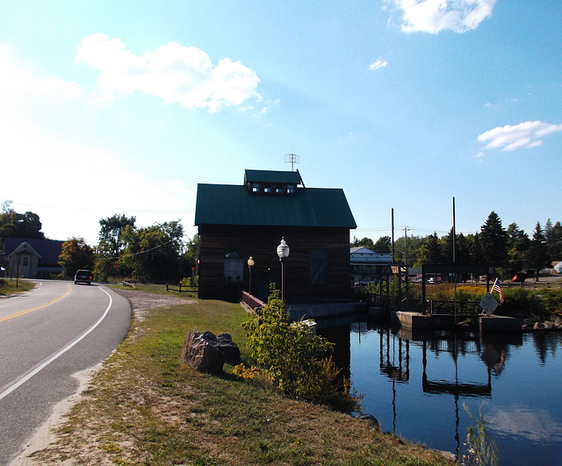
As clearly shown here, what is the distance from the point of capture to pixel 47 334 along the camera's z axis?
1287cm

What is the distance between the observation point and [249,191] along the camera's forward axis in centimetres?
3747

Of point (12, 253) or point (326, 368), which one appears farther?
point (12, 253)

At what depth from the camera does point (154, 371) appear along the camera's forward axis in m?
8.83

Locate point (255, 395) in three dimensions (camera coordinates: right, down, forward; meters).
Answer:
(-0.49, 3.10, 8.16)

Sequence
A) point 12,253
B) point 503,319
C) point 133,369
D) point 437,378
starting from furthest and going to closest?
point 12,253
point 503,319
point 437,378
point 133,369

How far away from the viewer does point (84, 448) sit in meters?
5.00

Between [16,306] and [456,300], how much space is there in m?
26.6

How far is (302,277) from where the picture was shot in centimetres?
3438

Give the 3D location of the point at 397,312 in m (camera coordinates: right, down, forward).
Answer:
(8.42, 5.78, 30.94)

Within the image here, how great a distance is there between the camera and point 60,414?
6.09 metres

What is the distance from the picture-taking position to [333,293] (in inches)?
1361

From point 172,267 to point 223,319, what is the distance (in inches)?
2152

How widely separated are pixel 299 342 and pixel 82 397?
441cm

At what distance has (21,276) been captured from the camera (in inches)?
2943

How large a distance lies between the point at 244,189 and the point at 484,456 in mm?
32824

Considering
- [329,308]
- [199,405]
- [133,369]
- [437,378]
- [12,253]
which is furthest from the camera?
[12,253]

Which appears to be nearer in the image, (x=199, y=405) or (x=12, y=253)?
(x=199, y=405)

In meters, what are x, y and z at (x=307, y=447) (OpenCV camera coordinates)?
(0.37, 2.93, 5.85)

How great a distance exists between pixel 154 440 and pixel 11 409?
2468 millimetres

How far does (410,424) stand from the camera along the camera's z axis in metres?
10.7

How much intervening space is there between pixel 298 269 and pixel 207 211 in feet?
28.7

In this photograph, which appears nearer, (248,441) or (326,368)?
(248,441)
